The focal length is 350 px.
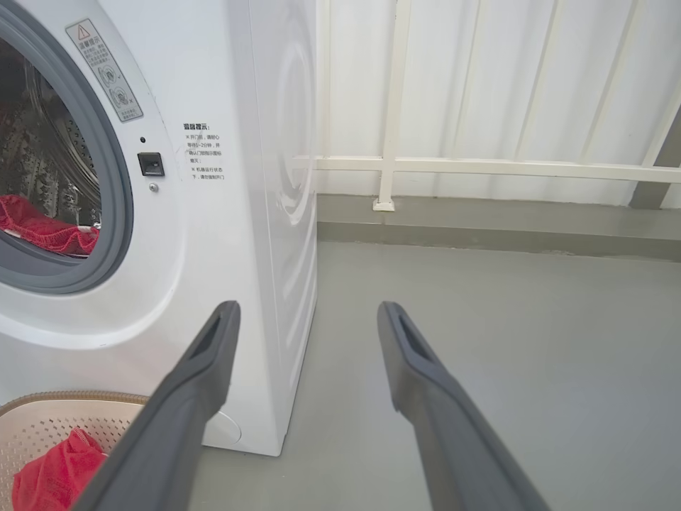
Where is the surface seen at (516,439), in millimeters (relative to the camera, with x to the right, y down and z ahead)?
(265, 279, 550)

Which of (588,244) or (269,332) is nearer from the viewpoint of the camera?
(269,332)

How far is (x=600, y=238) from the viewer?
3.263 feet

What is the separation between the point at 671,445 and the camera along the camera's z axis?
1.797ft

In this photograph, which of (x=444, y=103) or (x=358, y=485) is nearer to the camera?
(x=358, y=485)

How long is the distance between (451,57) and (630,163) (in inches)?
23.17

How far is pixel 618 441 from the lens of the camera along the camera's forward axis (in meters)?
0.55

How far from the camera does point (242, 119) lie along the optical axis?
25.9 centimetres

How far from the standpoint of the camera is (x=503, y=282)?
3.018 feet

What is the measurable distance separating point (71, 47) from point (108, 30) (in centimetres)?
4.0

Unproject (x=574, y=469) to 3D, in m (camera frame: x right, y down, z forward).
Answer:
(0.330, 0.302, 0.514)

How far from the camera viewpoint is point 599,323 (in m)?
0.79

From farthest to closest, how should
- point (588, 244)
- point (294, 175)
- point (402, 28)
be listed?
point (588, 244), point (402, 28), point (294, 175)

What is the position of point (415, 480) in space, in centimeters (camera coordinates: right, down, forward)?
(10.2, 30.8, 48.3)

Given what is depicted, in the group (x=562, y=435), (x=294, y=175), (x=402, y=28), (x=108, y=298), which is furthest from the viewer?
(x=402, y=28)

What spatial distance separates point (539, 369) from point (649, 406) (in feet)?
0.54

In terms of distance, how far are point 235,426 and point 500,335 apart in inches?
22.14

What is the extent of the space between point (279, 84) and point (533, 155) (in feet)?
3.00

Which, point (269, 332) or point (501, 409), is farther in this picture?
point (501, 409)

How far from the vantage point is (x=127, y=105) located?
0.27m

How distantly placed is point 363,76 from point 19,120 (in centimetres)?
76.9

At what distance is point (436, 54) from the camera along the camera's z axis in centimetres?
91.2

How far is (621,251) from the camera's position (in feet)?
3.31
